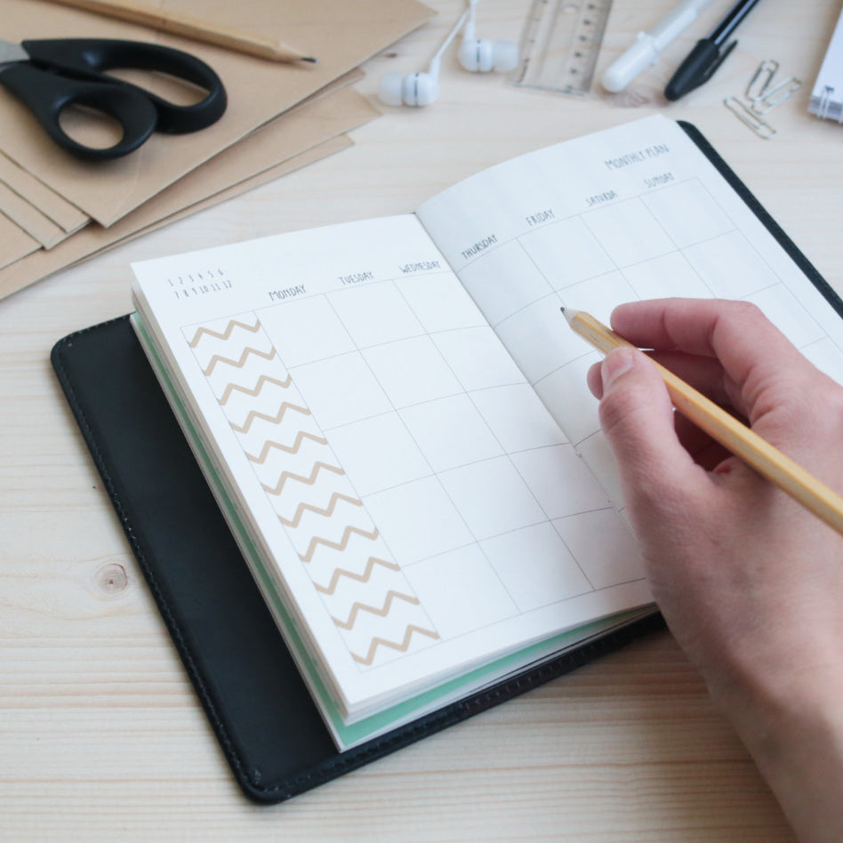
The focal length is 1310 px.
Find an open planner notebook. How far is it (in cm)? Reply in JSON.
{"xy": [467, 410], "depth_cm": 47.5}
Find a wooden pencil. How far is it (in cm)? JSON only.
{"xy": [116, 6], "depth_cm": 59.0}
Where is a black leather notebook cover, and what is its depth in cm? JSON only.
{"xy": [225, 584], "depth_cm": 45.0}
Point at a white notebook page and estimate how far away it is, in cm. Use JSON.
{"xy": [641, 252], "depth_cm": 52.7}
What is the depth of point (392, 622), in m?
0.420
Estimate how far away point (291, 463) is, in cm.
44.6
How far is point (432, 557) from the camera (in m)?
0.437
